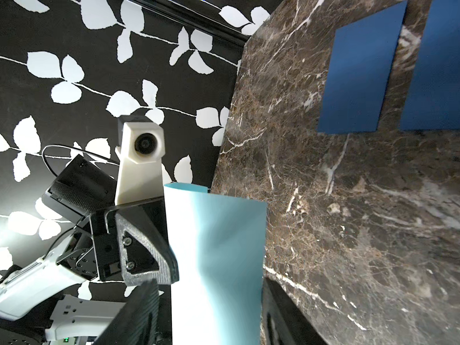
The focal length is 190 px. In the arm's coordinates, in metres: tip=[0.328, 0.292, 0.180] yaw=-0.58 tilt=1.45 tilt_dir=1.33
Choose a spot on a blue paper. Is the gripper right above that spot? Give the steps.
Blue paper: at (365, 41)
Going straight down, the gripper lands at: (432, 316)
Error right in the image ≈ 0.101 m, ignoring height (the point only appears left of the landing spot because of the viewpoint)
Error up in the image ≈ 0.219 m
Image right, in the arm's axes = (cos(yaw), sin(yaw)) = (cos(-0.58), sin(-0.58)) = (0.836, -0.548)
Image up, in the arm's axes = (-sin(yaw), cos(yaw)) = (0.548, 0.836)
Move = error right * image right + error up * image up = 0.101 * (0.836, -0.548) + 0.219 * (0.548, 0.836) = (0.204, 0.128) m
New position = tip + move = (0.328, 0.292) + (0.204, 0.128) = (0.532, 0.420) m
Distance to move = sqrt(0.204^2 + 0.128^2) = 0.241 m
Lined up (within 0.02 m)? 0.241 >= 0.02, so no
